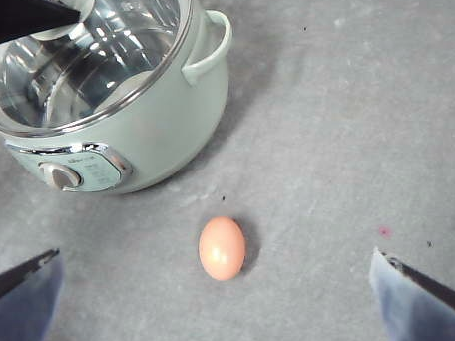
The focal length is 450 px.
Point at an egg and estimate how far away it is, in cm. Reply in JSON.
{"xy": [222, 249], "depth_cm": 39.4}
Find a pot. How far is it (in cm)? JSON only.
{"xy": [114, 67], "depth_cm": 53.0}
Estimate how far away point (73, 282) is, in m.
0.47
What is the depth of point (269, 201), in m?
0.44
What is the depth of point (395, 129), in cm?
44.0
